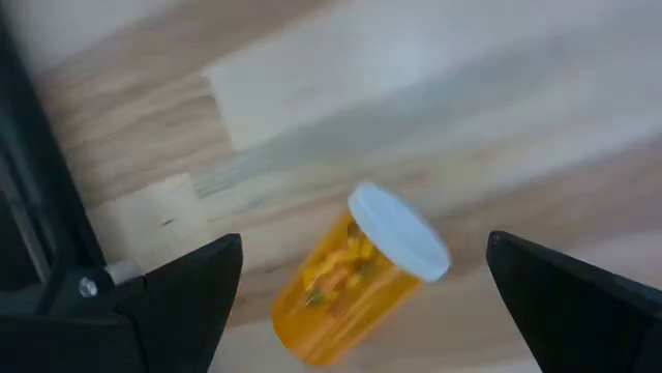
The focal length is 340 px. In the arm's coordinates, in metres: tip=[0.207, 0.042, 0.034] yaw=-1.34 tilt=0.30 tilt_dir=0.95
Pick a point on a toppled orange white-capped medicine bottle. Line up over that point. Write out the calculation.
Toppled orange white-capped medicine bottle: at (352, 271)
Going straight down, the gripper lands at: (367, 241)
Gap right in the image ≈ -0.006 m
Gap up in the image ≈ -0.014 m
Image right, in the arm's axes = (cos(yaw), sin(yaw)) = (cos(-1.34), sin(-1.34)) = (0.229, -0.973)
Image up, in the arm's axes = (-sin(yaw), cos(yaw)) = (0.973, 0.229)
Move = gap right * image right + gap up * image up = -0.006 * (0.229, -0.973) + (-0.014) * (0.973, 0.229) = (-0.015, 0.003) m
New position = tip + move = (0.207, 0.042) + (-0.015, 0.003) = (0.192, 0.045) m
Length of the move = sqrt((-0.015)^2 + 0.003^2) = 0.015 m
Lined up already (within 0.02 m)? 0.015 < 0.02, so yes
